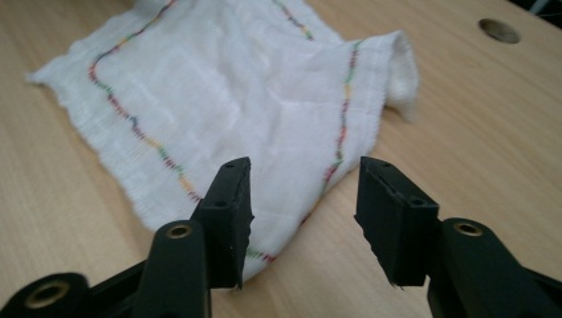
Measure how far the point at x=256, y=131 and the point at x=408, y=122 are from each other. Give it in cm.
12.6
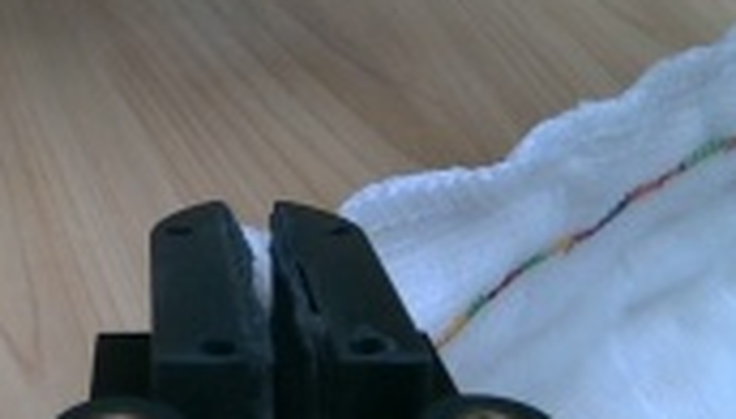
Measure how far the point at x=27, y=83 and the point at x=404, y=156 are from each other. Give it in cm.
10.1
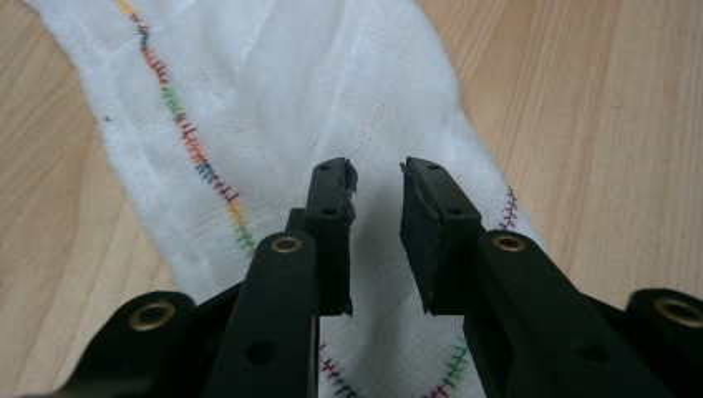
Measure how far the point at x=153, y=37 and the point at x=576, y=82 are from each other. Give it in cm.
17.1
